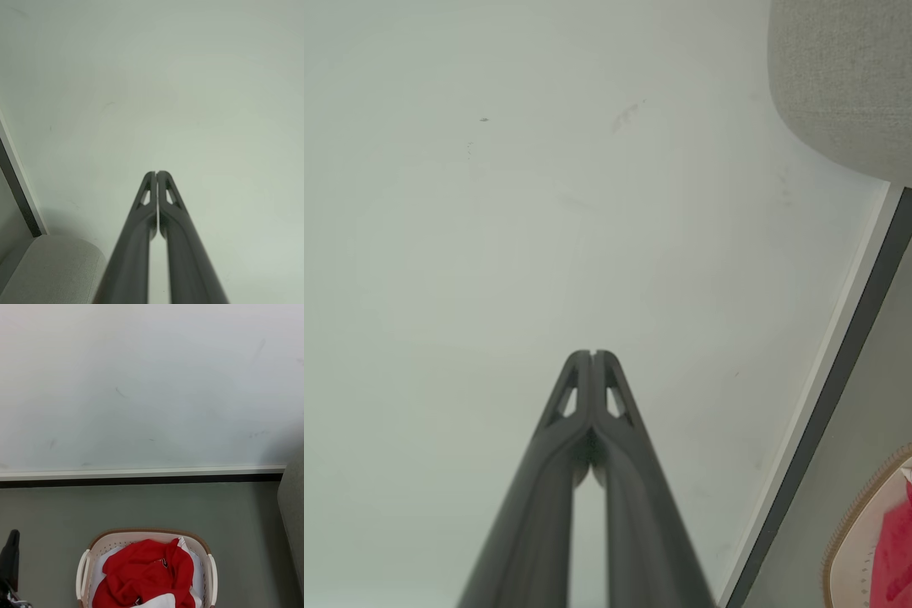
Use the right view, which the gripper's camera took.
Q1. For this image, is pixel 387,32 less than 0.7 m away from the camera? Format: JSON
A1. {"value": true}

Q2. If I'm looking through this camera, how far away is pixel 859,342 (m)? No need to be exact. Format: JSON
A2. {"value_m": 0.64}

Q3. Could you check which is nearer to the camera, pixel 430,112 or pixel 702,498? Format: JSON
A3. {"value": "pixel 430,112"}

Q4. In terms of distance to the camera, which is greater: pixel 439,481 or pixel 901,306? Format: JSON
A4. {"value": "pixel 439,481"}

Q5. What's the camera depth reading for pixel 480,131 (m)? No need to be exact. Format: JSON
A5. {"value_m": 0.50}

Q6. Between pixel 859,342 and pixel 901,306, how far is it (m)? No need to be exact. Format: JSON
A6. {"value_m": 0.08}

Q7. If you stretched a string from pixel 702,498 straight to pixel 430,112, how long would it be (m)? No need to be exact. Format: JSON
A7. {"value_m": 0.76}

